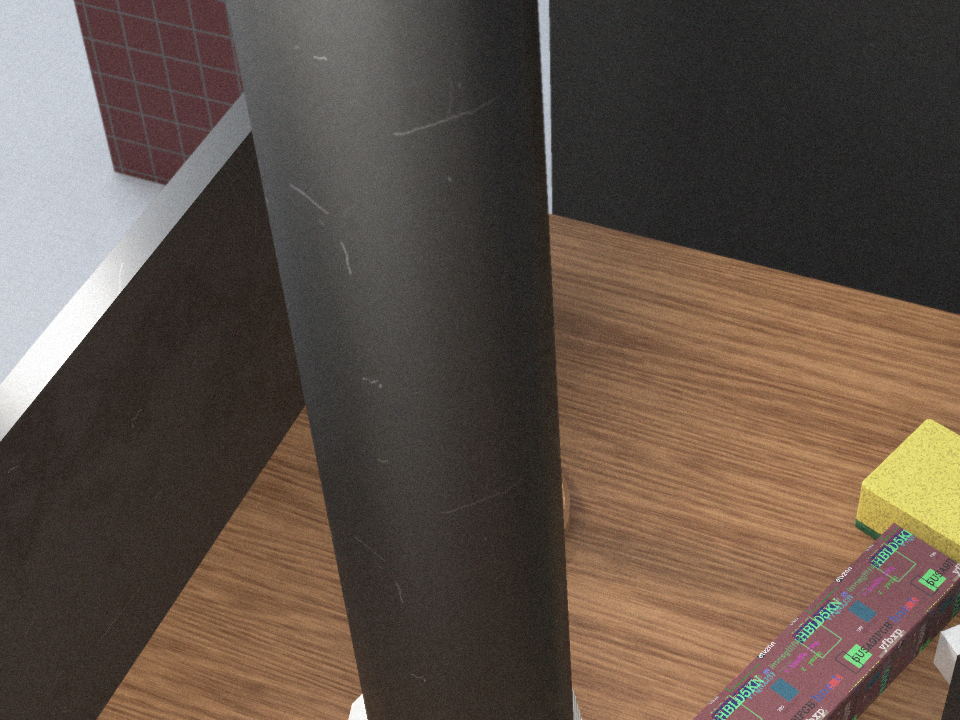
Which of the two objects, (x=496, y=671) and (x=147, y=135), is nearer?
(x=496, y=671)

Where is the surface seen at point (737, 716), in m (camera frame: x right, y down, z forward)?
(0.130, 0.179, 0.909)

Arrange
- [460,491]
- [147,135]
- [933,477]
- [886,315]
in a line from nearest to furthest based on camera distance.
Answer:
1. [460,491]
2. [933,477]
3. [886,315]
4. [147,135]

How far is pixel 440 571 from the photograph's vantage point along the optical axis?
604 mm

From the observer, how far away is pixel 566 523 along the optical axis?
1.035 m

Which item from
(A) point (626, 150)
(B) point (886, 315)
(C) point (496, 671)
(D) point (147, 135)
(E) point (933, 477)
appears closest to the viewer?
(C) point (496, 671)

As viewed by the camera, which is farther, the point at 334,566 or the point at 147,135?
the point at 147,135

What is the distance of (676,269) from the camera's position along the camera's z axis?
1198mm

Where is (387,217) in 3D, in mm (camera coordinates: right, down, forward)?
(-25, -39, 492)

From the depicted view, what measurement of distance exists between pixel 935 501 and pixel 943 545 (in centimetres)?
2.5

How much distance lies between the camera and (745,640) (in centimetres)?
98.7

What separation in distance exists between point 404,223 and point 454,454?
0.098 m

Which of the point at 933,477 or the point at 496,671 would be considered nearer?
the point at 496,671

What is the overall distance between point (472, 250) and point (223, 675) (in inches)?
21.14

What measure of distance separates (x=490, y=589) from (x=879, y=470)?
0.458m

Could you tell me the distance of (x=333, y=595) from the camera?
1.020 meters

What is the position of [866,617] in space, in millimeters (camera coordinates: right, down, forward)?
(203, 135, 949)

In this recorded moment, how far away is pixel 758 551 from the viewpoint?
3.379 ft

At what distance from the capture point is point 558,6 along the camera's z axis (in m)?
1.425

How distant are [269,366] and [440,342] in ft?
1.783

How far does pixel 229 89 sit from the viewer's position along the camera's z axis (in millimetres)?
2363

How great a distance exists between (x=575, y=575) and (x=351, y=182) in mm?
572

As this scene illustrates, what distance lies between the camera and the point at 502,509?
58.9 centimetres
